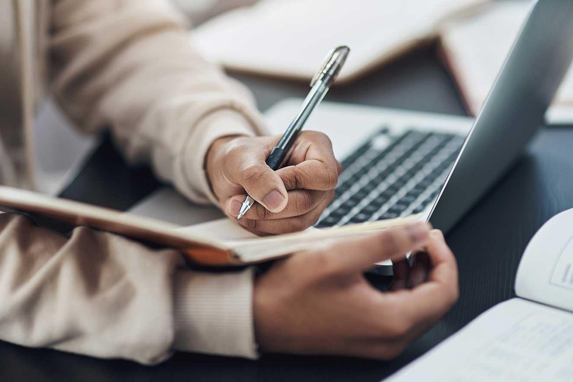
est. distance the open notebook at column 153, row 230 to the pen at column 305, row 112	15 centimeters
